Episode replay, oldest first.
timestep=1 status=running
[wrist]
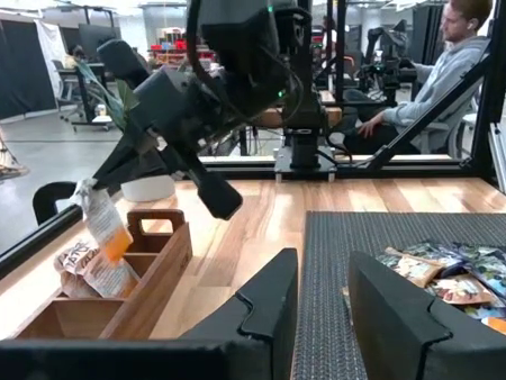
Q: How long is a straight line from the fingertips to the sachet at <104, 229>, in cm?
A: approx. 29.1 centimetres
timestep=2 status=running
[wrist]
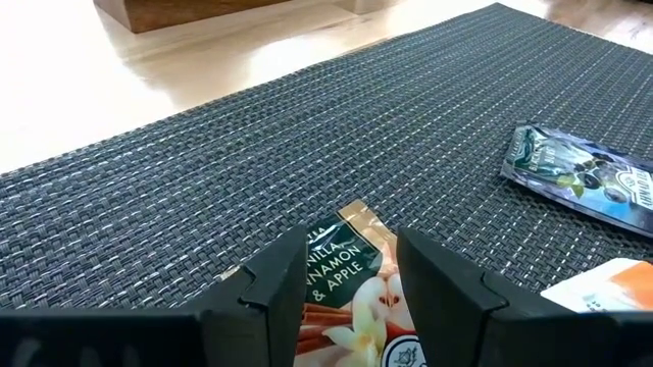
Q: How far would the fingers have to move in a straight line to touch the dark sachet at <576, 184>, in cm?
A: approx. 13.2 centimetres
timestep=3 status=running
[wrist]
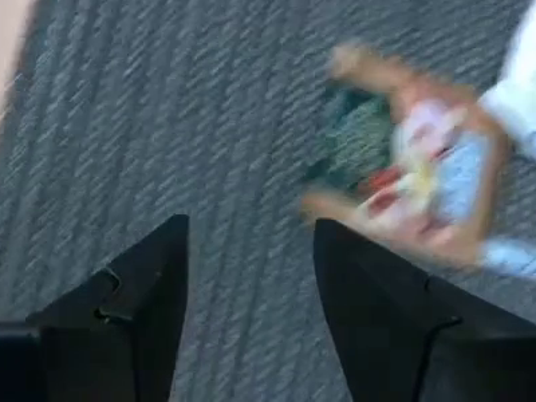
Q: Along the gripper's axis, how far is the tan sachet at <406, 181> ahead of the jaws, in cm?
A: approx. 5.5 centimetres
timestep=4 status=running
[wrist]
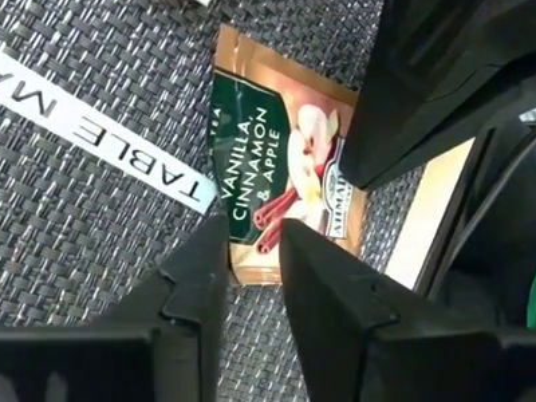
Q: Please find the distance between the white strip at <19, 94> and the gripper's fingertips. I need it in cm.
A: approx. 6.5 centimetres
